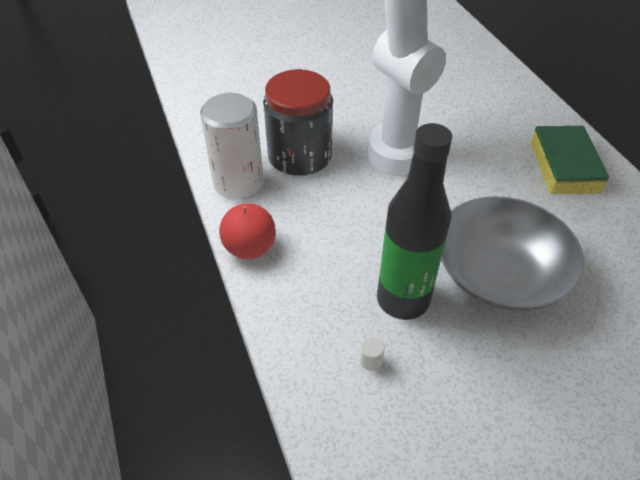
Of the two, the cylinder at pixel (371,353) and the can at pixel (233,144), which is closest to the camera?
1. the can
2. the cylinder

2

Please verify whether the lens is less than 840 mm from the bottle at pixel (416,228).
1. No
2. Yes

2

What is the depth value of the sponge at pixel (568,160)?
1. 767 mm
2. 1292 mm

1

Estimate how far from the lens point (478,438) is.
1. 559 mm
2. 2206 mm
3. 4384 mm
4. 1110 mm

1

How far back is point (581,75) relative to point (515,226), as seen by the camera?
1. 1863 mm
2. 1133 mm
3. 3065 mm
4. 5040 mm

1

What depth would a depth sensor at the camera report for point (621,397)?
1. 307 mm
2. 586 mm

2

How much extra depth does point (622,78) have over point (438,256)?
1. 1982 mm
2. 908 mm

1

